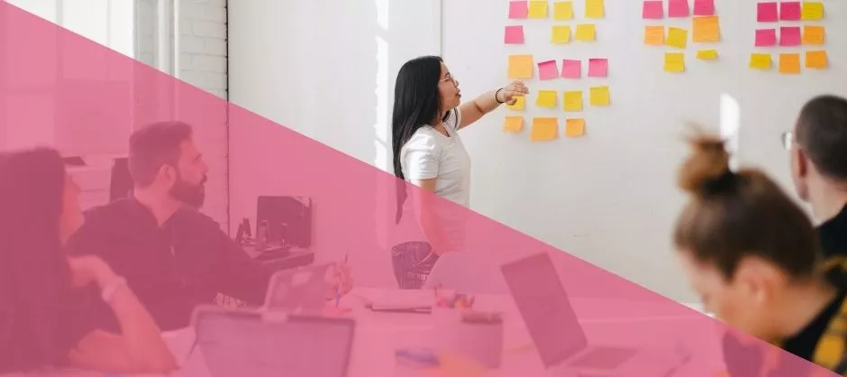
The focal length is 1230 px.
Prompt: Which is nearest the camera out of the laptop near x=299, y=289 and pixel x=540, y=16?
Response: the laptop near x=299, y=289

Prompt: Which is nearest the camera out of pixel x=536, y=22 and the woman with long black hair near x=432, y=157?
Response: the woman with long black hair near x=432, y=157

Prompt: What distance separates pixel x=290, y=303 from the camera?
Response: 301.9 cm

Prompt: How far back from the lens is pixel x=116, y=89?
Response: 303.2 cm

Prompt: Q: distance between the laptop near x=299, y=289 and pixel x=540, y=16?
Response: 316.5 cm

